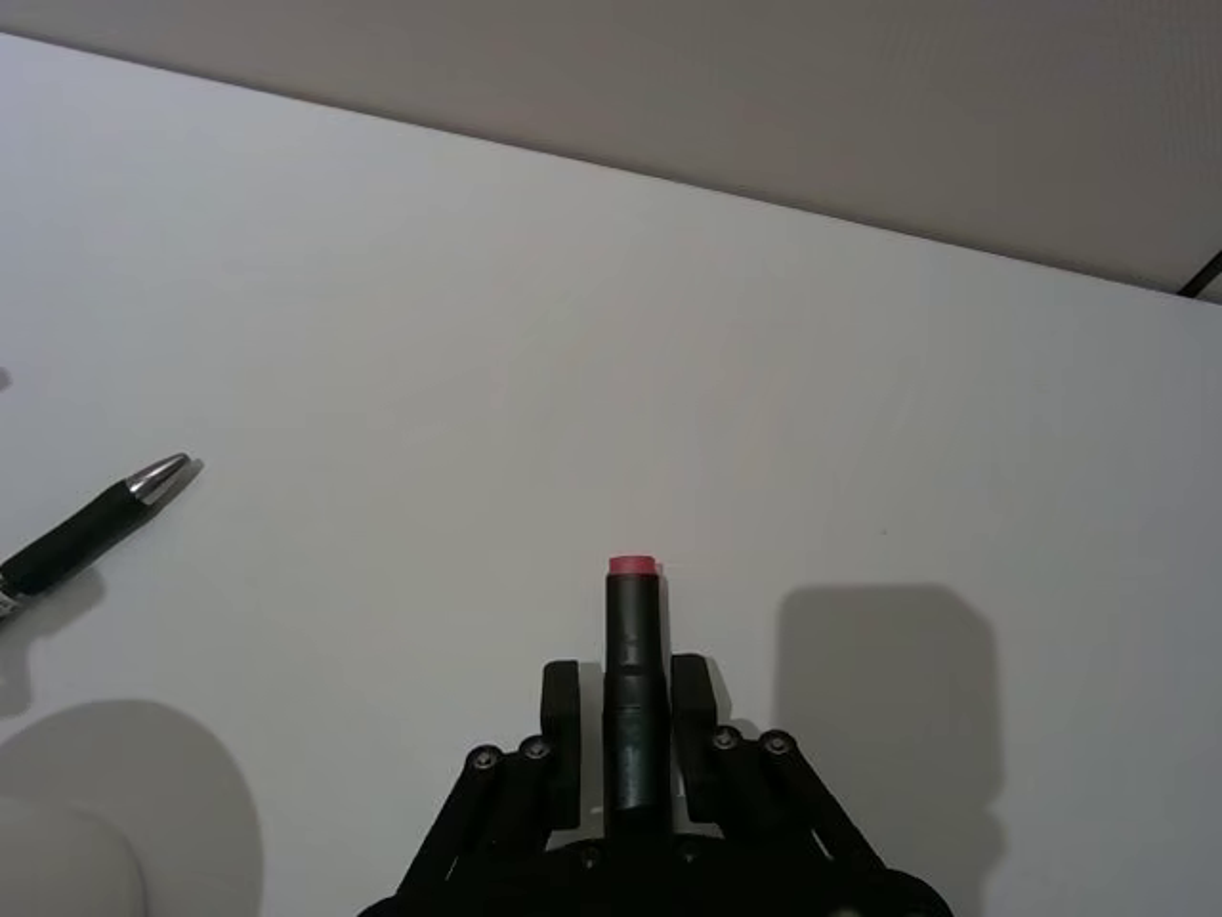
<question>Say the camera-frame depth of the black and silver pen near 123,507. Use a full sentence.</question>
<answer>The black and silver pen near 123,507 lies at roughly 213mm from the camera.</answer>
